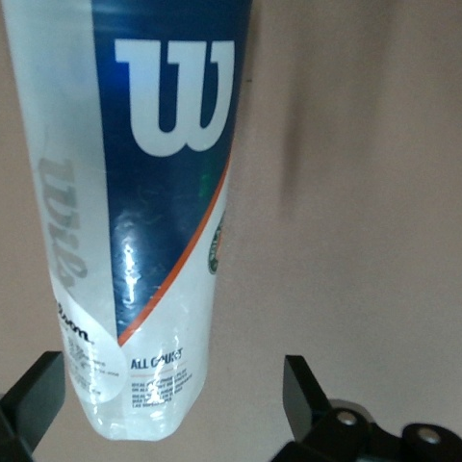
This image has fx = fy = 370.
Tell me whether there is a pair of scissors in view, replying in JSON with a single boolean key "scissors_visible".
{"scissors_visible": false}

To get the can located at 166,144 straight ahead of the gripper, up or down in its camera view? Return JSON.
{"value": "up"}

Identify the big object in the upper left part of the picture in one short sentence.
It is a Wilson tennis ball can.

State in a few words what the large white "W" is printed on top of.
A dark blue background

